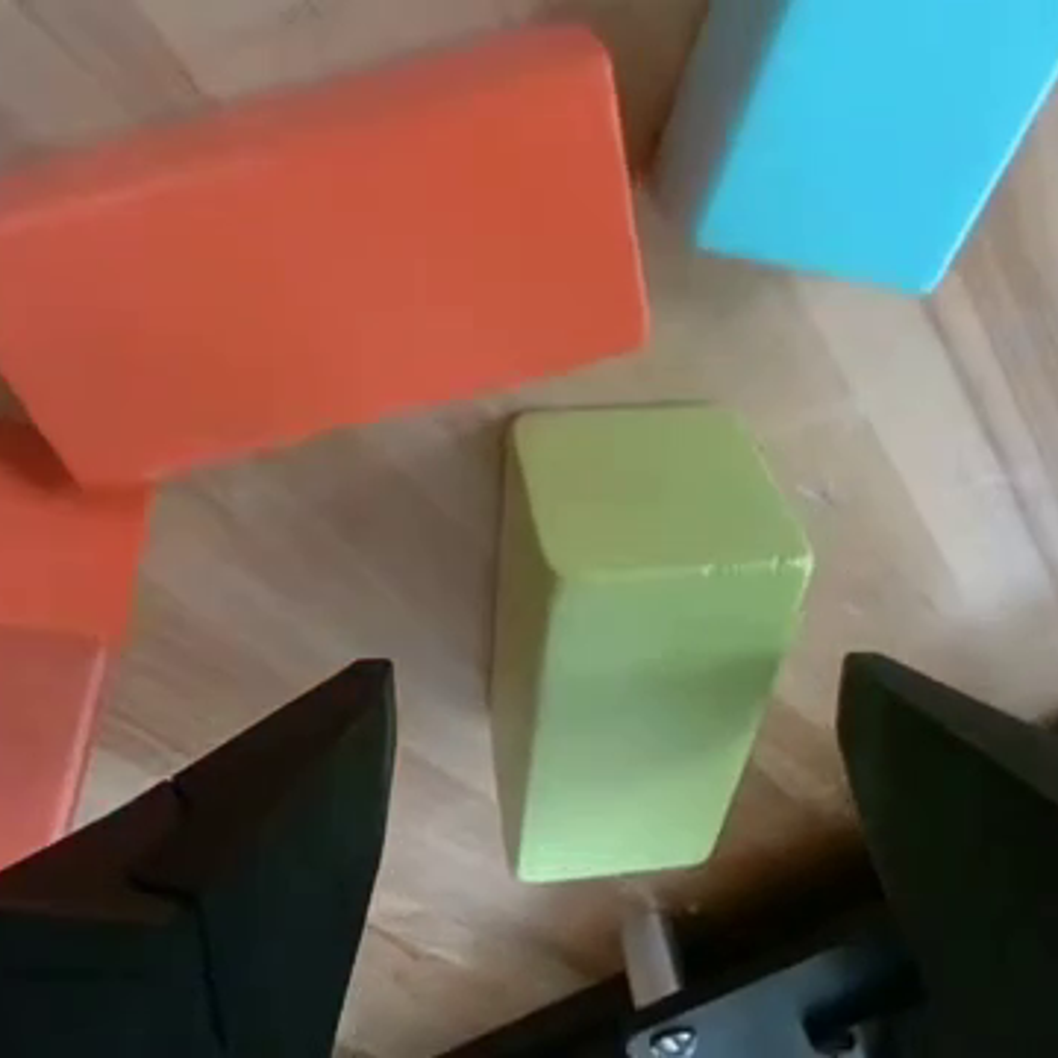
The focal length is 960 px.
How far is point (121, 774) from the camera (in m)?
0.152
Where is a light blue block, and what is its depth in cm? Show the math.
Location: (856, 101)
Edges: (684, 85), (1016, 148)
Span in pixels = sqrt((1016 - 684)^2 + (148 - 85)^2) = 338 px
True span ≈ 3.2 cm
Distance from the camera = focal length * true span / span in pixels = 960 * 3.2 / 338 = 9.1 cm
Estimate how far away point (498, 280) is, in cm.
8.9
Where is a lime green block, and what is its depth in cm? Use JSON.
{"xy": [653, 545], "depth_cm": 10.1}
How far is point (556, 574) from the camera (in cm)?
9.8
